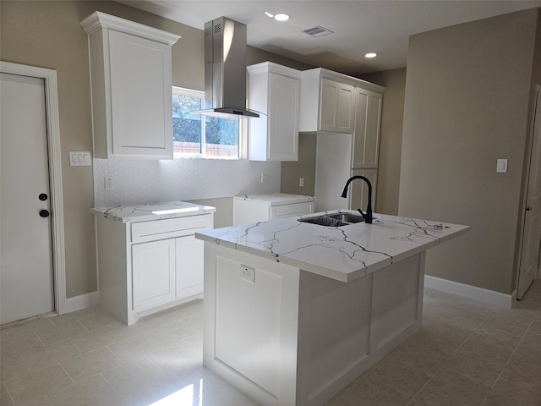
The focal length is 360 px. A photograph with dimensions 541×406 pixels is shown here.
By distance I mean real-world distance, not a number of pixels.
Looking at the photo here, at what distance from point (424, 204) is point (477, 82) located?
1.30 metres

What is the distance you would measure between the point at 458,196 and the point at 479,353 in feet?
5.38

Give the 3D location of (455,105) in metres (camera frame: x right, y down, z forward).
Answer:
(1.86, -0.98, 3.67)

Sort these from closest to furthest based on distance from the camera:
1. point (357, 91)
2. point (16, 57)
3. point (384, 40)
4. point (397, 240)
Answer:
point (397, 240) < point (16, 57) < point (384, 40) < point (357, 91)

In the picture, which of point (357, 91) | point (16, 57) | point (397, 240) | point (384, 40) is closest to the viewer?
point (397, 240)

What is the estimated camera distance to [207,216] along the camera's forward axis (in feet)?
11.2

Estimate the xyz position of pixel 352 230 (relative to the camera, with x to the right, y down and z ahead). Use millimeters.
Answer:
(540, 182, 2414)

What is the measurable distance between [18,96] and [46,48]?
44 centimetres

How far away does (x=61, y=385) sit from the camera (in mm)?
2156

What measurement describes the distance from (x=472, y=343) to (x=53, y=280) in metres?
3.41

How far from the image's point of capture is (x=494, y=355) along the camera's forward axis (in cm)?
257

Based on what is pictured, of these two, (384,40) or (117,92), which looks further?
(384,40)

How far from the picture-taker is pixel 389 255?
1785 mm

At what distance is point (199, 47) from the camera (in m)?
3.82

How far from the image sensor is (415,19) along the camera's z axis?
11.5 ft

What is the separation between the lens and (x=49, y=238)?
10.1 ft

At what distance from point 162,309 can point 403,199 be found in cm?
280

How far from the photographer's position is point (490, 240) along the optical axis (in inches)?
138

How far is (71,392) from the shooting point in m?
2.09

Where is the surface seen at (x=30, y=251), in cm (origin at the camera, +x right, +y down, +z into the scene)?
(-196, 40, 298)

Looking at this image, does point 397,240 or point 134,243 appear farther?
point 134,243

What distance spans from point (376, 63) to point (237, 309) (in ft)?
14.0
